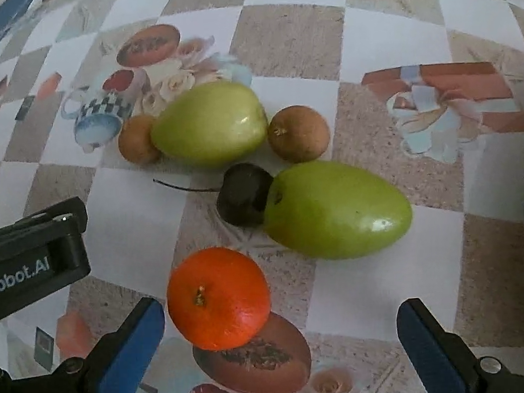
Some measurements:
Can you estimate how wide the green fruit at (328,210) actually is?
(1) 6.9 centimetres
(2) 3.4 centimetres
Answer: 2
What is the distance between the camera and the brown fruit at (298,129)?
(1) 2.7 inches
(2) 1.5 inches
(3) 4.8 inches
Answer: 3
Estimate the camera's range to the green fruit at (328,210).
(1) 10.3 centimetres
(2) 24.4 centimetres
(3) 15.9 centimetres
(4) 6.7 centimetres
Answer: 1
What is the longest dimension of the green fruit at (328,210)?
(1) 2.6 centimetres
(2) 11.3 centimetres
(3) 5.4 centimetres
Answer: 3
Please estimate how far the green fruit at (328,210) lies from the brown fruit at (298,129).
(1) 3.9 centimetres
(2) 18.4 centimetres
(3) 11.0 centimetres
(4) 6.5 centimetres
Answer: 1
